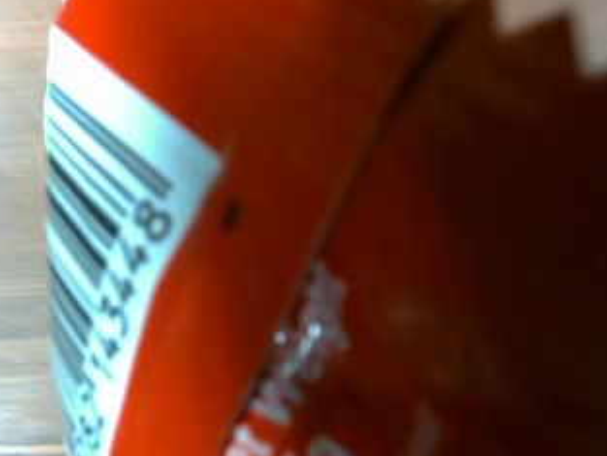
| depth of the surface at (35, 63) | 18.3 centimeters. |
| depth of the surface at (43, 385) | 20.3 centimeters. |
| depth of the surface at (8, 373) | 20.1 centimeters. |
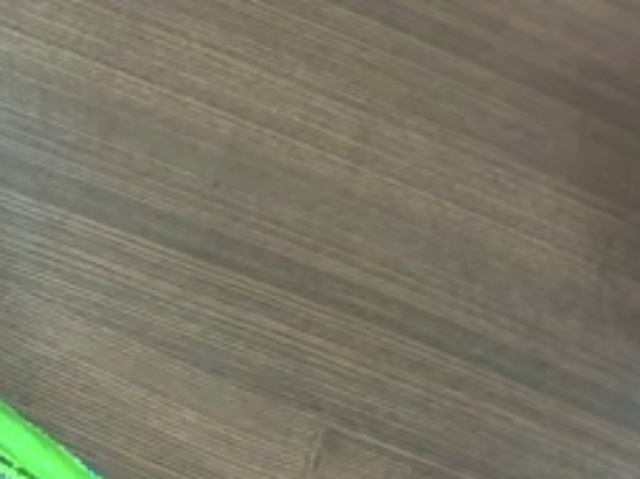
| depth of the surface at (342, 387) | 35.9 centimeters. |
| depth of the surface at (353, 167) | 40.0 centimeters. |
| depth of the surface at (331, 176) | 39.5 centimeters. |
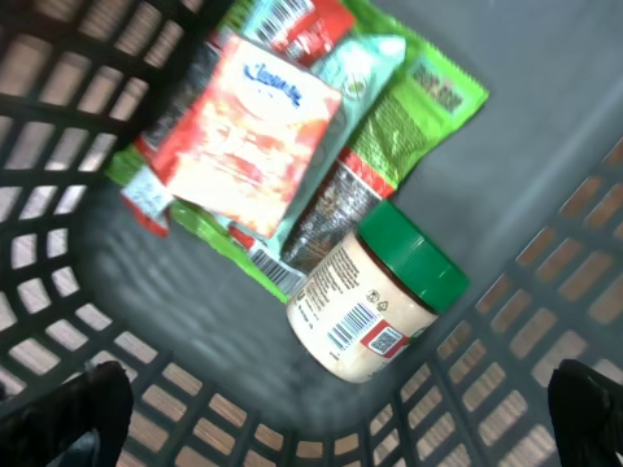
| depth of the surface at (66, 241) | 27.2 centimeters. |
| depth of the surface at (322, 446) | 27.2 centimeters. |
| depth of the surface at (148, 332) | 28.6 centimeters. |
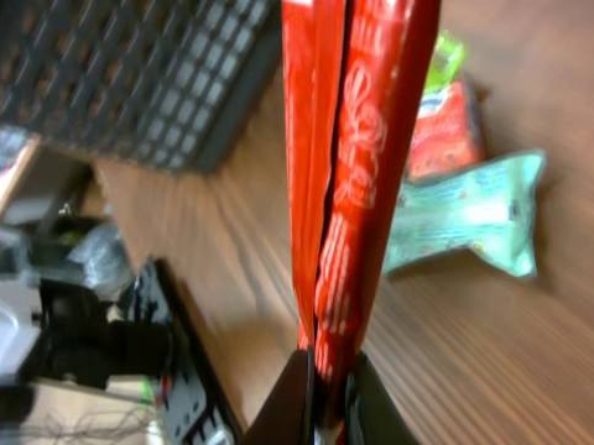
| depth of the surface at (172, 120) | 48.0 centimeters. |
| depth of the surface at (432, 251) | 26.7 centimeters. |
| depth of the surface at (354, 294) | 7.4 centimeters. |
